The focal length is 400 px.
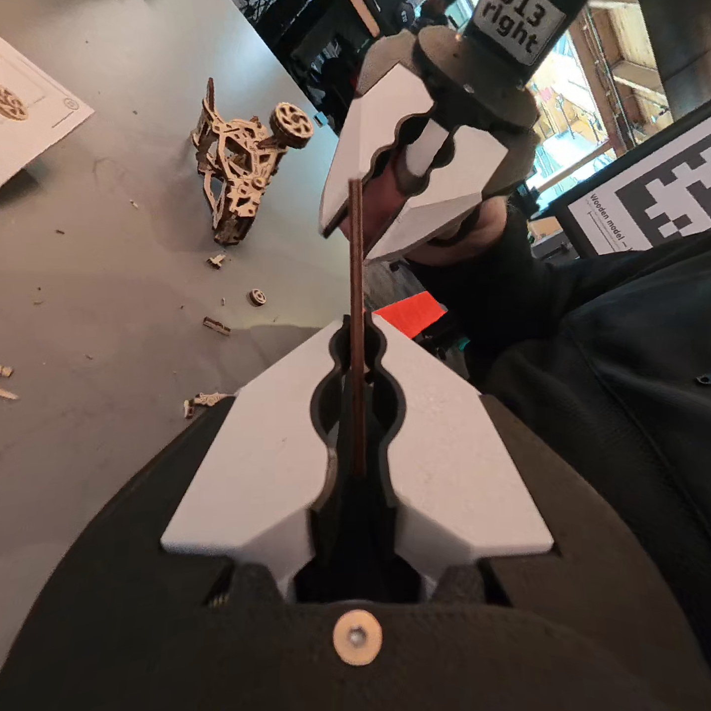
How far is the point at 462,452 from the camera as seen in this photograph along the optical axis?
0.260 ft

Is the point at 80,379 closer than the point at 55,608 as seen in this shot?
No

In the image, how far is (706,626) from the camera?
0.162 m

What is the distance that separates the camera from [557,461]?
0.077 m

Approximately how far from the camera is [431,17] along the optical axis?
5.731ft

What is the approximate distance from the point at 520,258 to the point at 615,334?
0.105 meters

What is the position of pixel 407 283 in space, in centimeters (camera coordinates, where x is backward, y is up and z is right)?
(-302.3, 54.8, 40.4)

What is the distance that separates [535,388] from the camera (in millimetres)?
294

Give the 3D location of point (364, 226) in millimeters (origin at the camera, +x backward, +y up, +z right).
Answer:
(-231, 74, 6)

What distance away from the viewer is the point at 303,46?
2.666 metres

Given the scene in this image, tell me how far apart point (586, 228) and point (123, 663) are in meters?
0.809

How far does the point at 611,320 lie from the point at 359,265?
281 mm

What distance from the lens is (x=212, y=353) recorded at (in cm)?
24.8

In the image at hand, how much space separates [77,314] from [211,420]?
0.491ft

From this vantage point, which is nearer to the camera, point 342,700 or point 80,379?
point 342,700

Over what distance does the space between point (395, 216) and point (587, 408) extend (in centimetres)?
19.6

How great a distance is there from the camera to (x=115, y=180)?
0.826 ft

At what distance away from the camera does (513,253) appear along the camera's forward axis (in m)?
0.345

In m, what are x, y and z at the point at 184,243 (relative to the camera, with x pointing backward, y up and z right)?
(-0.273, 0.076, -0.115)
